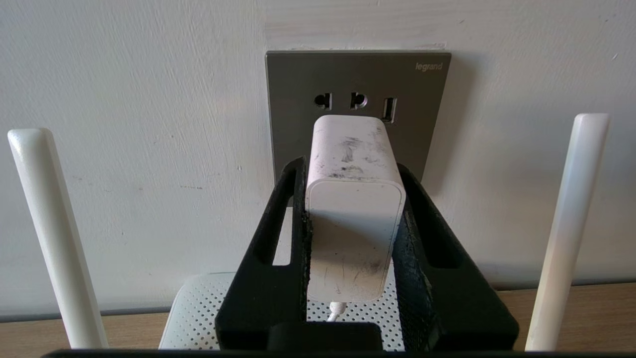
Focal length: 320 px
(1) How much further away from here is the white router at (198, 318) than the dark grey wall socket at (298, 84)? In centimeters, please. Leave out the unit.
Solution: 6.5
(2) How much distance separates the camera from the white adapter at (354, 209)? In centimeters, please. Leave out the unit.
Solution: 9.7
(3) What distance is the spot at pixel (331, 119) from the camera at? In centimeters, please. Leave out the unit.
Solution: 12.7
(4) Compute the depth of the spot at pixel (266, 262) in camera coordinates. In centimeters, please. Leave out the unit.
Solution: 8.4
